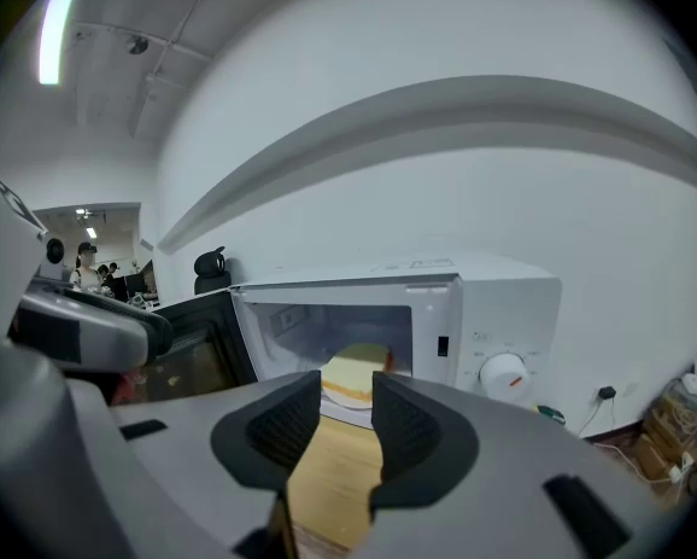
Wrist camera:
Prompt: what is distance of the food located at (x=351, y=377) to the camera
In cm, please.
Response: ~27.8 cm.

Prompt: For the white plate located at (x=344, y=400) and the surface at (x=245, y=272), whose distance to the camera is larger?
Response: The surface at (x=245, y=272).

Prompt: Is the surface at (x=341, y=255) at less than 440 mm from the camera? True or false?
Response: False.

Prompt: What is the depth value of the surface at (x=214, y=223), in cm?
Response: ~115.6 cm.

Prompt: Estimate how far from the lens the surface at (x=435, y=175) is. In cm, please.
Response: ~53.3 cm.

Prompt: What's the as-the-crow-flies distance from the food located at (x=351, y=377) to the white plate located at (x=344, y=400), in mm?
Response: ~39 mm.

